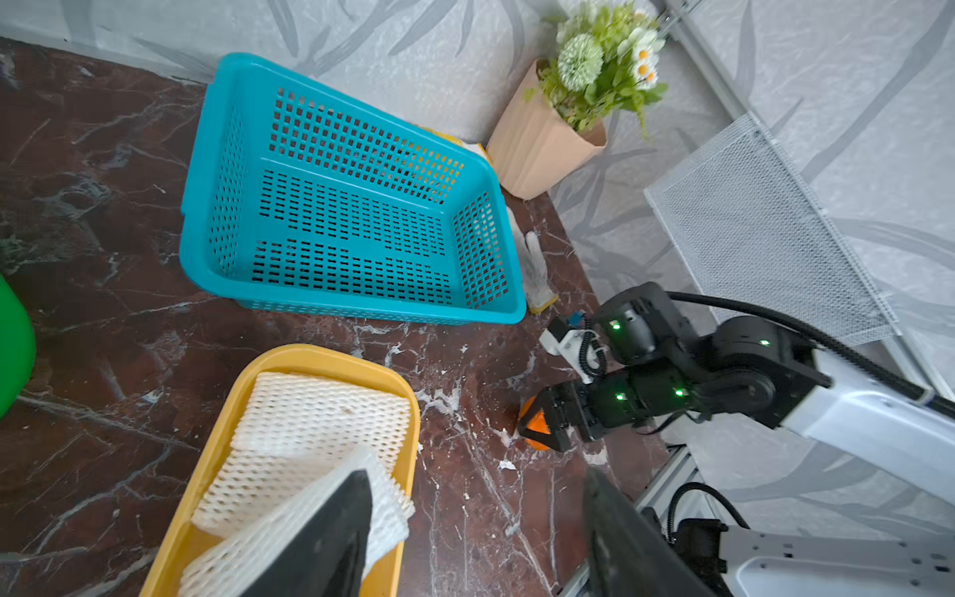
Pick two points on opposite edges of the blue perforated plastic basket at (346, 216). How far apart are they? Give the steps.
True size ≈ 35.7 cm
Edges: (190, 168), (512, 237)
Apparent size = sqrt((512 - 190)^2 + (237 - 168)^2) = 329 px
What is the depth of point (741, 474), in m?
0.658
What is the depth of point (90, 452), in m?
0.250
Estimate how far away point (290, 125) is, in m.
0.406
